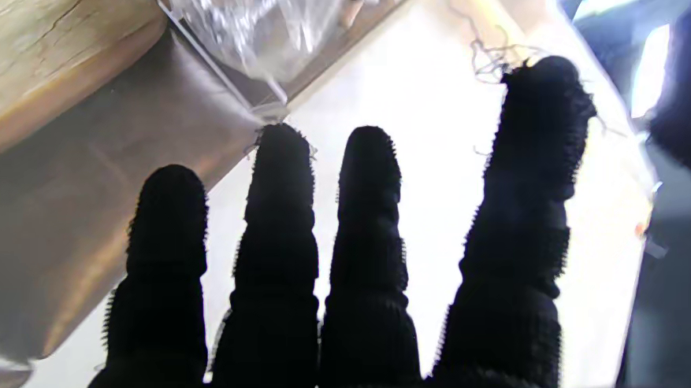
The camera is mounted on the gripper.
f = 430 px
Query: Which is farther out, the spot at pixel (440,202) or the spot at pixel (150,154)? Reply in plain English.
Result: The spot at pixel (440,202) is deeper.
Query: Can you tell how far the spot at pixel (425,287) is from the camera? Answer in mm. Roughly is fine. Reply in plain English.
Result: 781mm.
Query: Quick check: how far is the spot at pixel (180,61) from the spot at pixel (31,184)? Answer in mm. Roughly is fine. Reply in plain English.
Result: They're about 249mm apart.
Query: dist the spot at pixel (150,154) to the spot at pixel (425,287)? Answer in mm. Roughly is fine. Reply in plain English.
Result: It's about 507mm.
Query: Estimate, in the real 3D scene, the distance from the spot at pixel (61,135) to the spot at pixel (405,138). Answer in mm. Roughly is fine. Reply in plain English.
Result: Around 562mm, point to point.
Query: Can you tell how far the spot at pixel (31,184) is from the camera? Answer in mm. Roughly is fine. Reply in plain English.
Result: About 455mm.
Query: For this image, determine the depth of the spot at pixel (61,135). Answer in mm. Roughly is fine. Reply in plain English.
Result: 484mm, roughly.
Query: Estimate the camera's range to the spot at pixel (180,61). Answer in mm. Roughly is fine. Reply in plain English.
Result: I'd estimate 594mm.
